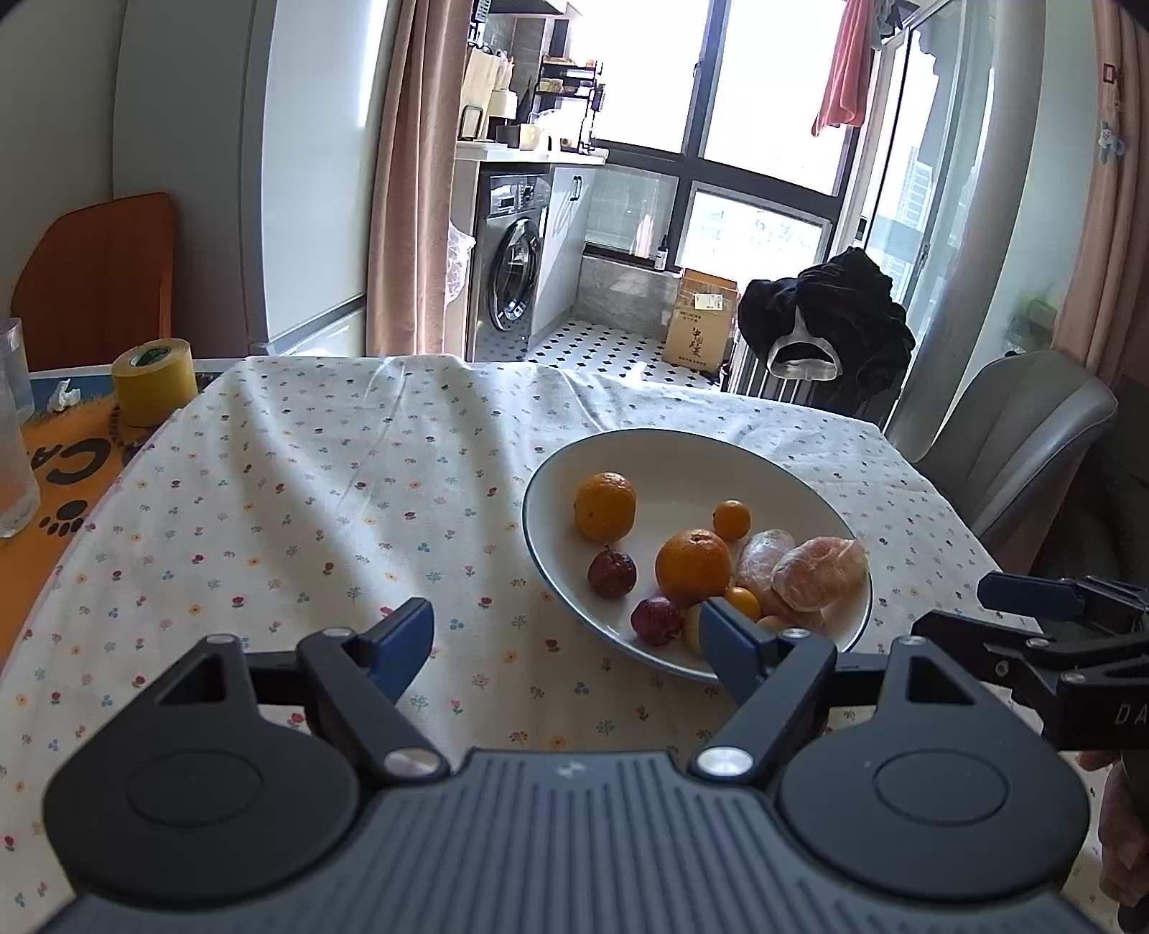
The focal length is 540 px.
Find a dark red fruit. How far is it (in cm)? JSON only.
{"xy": [612, 575], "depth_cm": 27.6}
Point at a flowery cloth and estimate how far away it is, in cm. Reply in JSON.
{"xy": [313, 494], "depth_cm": 30.0}
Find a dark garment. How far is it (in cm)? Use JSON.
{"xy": [844, 297], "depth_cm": 106.9}
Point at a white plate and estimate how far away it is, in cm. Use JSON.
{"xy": [680, 475], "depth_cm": 36.2}
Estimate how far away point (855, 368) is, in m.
1.087
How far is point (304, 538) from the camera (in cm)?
27.5
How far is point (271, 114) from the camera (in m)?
0.623
